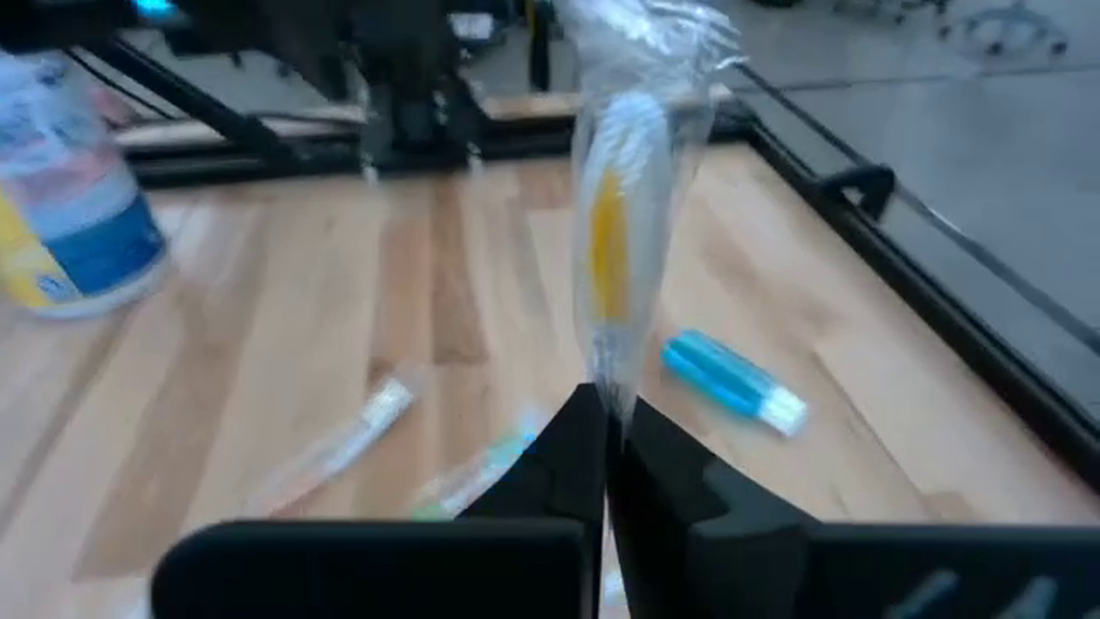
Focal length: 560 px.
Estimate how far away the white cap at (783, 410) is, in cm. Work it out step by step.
Physical size: about 2.5 cm
Edges: (767, 399), (802, 424)
Size in the image = sqrt((802 - 767)^2 + (424 - 399)^2) = 43 px
Depth = focal length * physical size / size in the image = 560 * 2.5 / 43 = 32.6 cm
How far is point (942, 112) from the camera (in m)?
2.887
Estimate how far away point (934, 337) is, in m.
0.399
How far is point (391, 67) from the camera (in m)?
0.521
